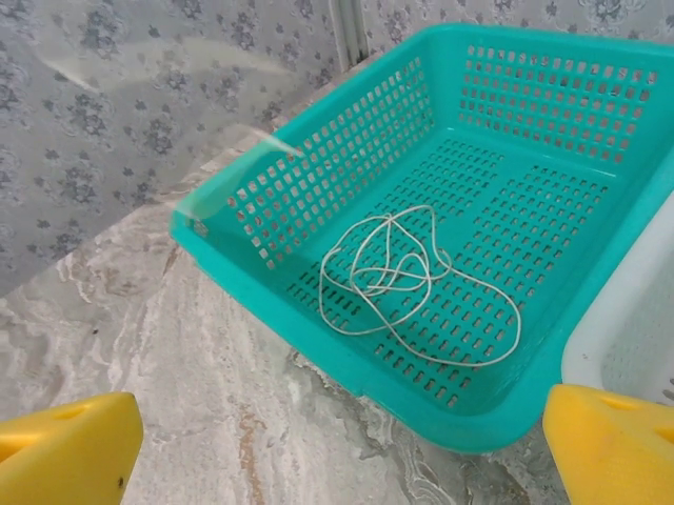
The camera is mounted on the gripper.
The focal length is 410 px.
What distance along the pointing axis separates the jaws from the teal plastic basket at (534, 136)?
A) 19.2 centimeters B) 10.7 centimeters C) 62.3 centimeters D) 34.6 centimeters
D
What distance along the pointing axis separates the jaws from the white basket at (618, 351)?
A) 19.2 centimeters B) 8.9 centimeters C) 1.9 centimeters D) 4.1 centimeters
B
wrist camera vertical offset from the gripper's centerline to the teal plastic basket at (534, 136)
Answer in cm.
0.4 centimeters up
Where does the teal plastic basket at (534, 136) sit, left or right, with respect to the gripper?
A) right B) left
A
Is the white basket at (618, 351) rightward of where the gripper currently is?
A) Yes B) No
A
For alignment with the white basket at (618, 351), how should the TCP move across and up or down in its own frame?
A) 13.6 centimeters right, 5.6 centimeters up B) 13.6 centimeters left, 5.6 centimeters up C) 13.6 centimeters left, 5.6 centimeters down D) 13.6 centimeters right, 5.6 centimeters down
D
